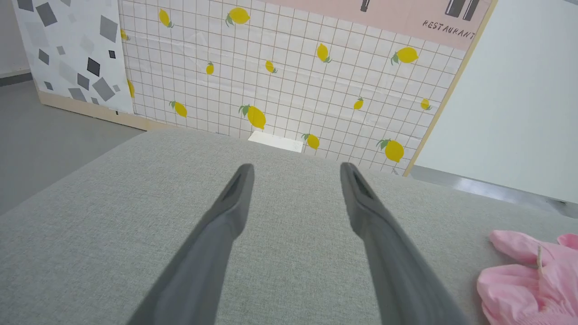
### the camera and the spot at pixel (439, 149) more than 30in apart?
yep

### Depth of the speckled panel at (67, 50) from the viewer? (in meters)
0.902m

